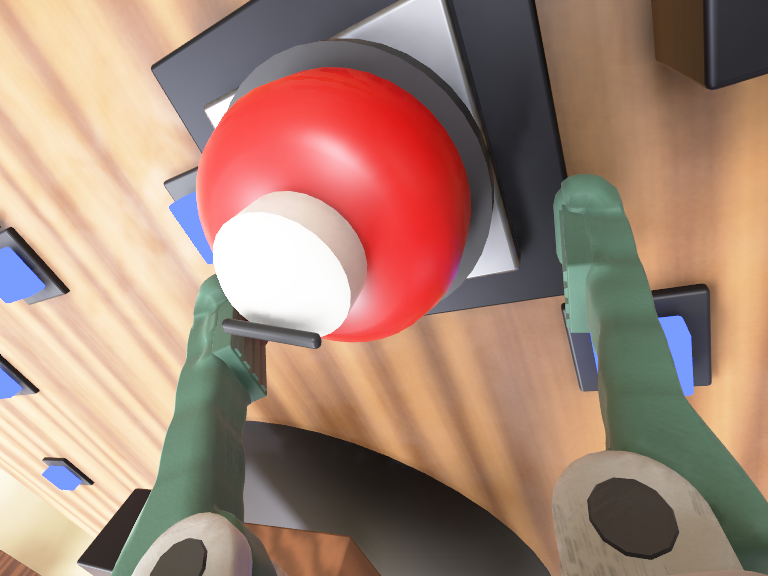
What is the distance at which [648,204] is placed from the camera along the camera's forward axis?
0.497 ft

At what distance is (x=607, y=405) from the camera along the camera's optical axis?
0.218 ft

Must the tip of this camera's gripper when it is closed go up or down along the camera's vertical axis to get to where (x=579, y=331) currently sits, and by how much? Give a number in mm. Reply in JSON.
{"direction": "down", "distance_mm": 19}

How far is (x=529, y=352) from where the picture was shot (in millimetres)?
208

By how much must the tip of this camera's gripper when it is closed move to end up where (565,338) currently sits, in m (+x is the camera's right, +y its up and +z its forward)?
(0.085, -0.033, 0.061)

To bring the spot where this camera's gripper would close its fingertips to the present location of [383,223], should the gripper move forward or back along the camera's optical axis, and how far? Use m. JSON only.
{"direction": "back", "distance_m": 0.040}

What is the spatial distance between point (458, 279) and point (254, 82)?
0.086m

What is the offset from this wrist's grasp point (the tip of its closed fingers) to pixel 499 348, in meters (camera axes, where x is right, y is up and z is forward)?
(0.057, -0.040, 0.077)

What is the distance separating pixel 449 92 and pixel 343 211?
4.3 centimetres

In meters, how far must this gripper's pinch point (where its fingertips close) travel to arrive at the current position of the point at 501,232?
0.037

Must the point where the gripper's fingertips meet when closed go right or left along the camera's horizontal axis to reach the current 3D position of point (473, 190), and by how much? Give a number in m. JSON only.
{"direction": "right", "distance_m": 0.022}

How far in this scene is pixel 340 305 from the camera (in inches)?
3.65

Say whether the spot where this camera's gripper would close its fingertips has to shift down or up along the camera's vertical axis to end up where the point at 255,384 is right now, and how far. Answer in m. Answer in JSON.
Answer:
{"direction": "down", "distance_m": 0.036}

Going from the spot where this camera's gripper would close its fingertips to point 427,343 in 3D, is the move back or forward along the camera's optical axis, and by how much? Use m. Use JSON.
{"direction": "forward", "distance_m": 0.089}

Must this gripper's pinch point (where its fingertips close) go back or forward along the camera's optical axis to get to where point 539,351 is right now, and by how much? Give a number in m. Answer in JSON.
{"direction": "forward", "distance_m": 0.070}

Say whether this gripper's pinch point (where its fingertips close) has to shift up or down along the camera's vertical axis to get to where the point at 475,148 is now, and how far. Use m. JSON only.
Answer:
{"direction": "up", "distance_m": 0.029}

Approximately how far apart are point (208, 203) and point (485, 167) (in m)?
0.076

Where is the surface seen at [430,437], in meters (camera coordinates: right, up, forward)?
(0.032, -0.102, 0.274)

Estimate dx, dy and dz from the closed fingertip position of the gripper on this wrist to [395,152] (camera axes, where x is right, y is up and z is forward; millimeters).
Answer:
(-1, 22, -45)

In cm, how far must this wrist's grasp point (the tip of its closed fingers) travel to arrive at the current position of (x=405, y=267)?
3.5
